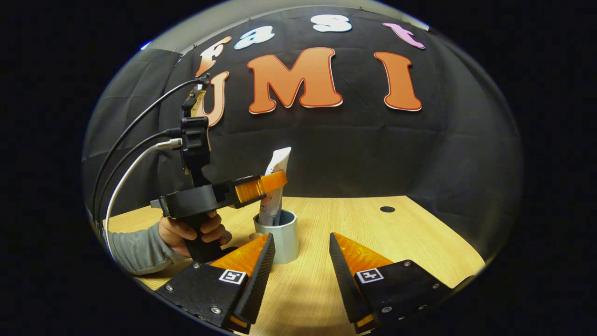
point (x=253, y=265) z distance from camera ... 8.7cm
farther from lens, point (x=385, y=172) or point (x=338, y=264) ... point (x=385, y=172)
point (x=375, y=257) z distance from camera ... 8.9cm
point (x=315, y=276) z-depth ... 20.2cm
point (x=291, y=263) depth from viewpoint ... 24.3cm
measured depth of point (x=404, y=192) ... 54.3cm
